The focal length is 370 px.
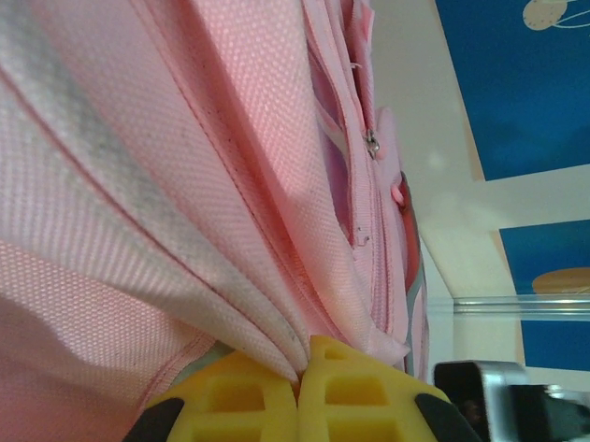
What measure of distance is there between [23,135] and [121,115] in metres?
0.013

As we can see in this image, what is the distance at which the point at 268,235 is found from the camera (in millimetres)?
88

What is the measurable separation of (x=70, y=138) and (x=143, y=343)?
0.154 ft

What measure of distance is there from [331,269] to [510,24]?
1.332 feet

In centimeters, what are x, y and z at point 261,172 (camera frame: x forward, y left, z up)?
(8.0, 0.7, 1.1)

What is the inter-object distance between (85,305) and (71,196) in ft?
0.098

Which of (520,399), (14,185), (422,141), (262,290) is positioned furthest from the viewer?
(422,141)

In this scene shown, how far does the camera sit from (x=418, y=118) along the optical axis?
1.584ft

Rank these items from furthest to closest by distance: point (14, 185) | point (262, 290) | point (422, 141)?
point (422, 141)
point (262, 290)
point (14, 185)

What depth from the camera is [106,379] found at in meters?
0.077

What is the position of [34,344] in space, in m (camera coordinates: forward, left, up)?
(0.068, 0.049, -0.023)

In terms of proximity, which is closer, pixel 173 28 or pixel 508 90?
pixel 173 28

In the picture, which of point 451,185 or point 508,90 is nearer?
point 508,90

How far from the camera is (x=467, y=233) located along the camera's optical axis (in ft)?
2.131

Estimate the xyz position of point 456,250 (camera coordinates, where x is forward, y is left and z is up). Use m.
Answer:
(0.698, -0.308, -0.057)

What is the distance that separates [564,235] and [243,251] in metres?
0.696

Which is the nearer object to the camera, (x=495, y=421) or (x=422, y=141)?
(x=495, y=421)

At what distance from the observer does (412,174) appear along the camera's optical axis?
0.565m

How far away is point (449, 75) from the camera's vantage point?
16.76 inches

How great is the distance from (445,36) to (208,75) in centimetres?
40.7

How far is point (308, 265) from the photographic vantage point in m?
0.094

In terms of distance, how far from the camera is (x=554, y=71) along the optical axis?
39.5 cm

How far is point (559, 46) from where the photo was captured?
0.375 meters
